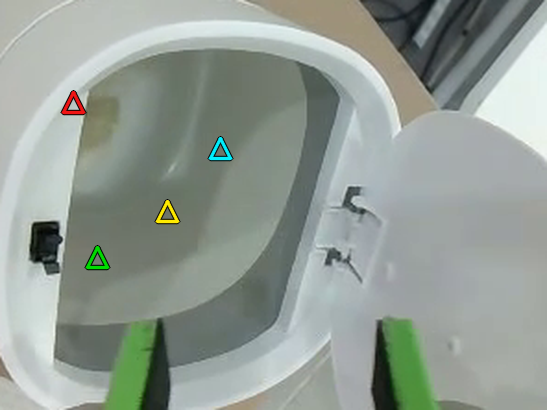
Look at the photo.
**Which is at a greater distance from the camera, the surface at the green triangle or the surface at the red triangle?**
The surface at the green triangle is more distant.

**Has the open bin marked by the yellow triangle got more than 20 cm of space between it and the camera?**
Yes

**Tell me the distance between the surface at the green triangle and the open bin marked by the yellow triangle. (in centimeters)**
Roughly 4.5 cm in a straight line.

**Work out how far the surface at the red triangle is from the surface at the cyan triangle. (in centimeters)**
Close to 15.2 cm.

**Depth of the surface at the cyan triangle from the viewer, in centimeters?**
Depth: 30.7 cm.

